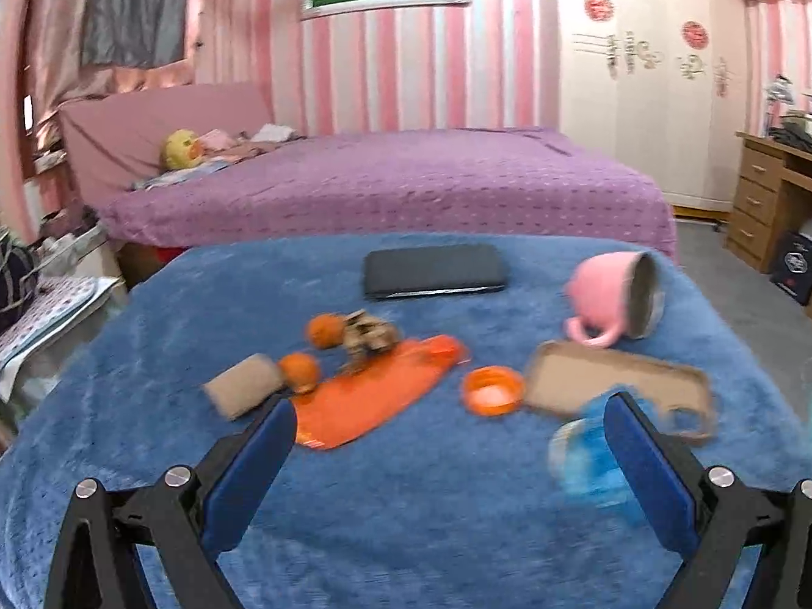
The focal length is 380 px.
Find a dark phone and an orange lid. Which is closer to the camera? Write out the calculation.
Dark phone: at (435, 271), depth ~ 40.4 cm
Orange lid: at (493, 390), depth ~ 26.1 cm
Compare the depths: 26.1 < 40.4
Closer: orange lid
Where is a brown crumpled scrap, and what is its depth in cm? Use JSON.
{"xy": [369, 333], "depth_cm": 29.0}
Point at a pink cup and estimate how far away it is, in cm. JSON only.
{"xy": [616, 305], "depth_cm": 29.0}
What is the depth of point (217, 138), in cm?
180.9
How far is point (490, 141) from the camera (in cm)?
171.5
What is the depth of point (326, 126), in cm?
271.5
